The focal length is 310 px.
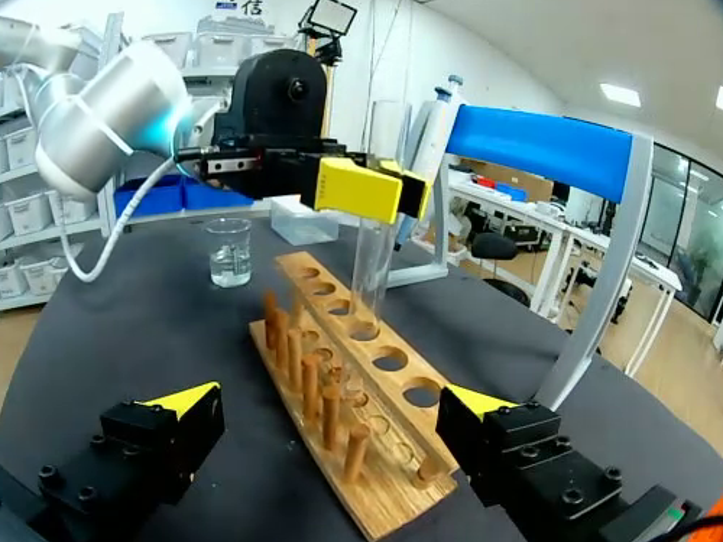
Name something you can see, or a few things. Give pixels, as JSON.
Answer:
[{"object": "small glass beaker", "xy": [229, 250]}]

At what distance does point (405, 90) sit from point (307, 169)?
3001 mm

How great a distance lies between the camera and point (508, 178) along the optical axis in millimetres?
2873

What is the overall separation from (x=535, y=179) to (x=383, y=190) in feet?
11.373

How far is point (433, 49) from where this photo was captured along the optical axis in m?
2.524

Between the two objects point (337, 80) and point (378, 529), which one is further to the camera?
point (337, 80)

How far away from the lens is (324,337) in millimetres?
304

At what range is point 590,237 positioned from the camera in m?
1.356

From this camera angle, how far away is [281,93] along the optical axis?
18.6cm

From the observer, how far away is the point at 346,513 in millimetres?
152

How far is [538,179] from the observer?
2872mm

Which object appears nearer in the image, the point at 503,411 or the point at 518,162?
the point at 503,411

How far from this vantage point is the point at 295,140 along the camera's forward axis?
7.57 inches

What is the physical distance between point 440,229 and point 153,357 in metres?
0.431

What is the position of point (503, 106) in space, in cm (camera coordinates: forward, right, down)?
(337.2, 197.0, -222.0)

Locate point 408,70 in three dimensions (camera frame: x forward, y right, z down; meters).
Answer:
(2.498, 0.503, -1.962)

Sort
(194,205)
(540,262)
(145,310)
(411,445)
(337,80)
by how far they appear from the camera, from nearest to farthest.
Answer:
(411,445), (145,310), (194,205), (337,80), (540,262)

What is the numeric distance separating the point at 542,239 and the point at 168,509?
433.4cm
